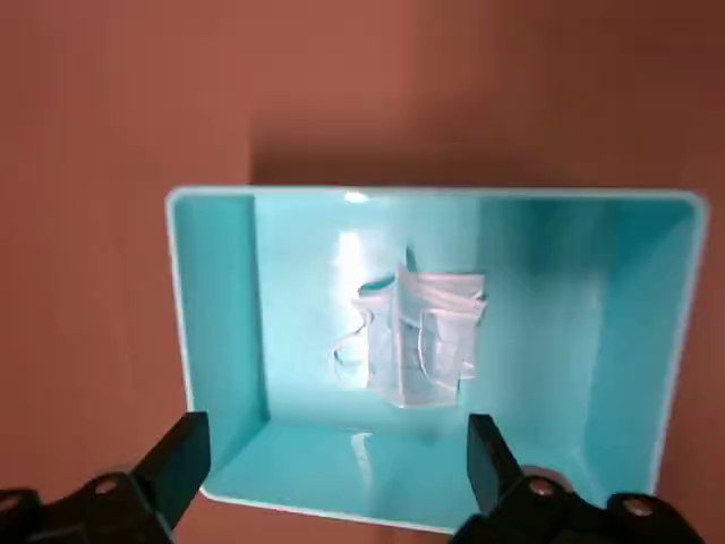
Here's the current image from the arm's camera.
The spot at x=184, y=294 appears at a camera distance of 30 centimeters.
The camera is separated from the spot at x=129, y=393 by 45 centimeters.
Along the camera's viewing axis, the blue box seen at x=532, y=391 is 38 centimeters out.
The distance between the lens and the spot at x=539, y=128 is 33 centimeters.
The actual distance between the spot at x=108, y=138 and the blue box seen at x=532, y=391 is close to 43 centimeters.
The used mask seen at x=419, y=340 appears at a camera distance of 38 centimeters.
